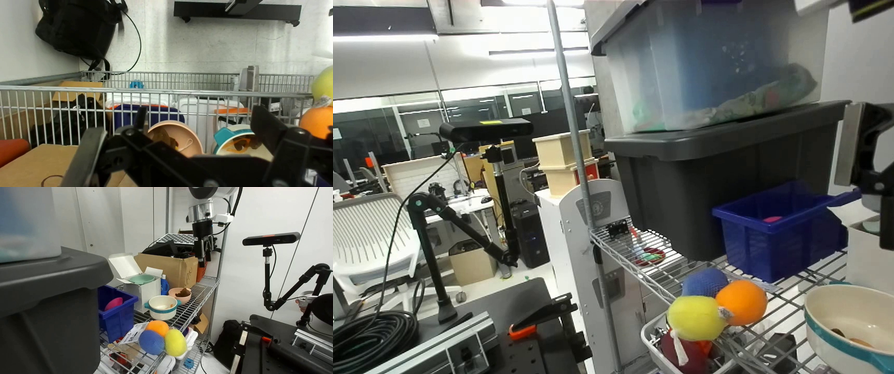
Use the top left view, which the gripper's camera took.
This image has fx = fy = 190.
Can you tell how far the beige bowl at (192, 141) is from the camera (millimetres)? Somewhere near 364 millimetres.
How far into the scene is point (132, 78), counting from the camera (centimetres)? 109.9 centimetres or so.
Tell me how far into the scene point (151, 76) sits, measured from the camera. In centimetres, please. It's roughly 107.1 centimetres from the lens.
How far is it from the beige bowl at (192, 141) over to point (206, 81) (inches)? I get 27.7 inches.
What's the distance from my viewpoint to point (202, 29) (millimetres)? About 1039 millimetres.
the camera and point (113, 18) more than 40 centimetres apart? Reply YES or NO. YES
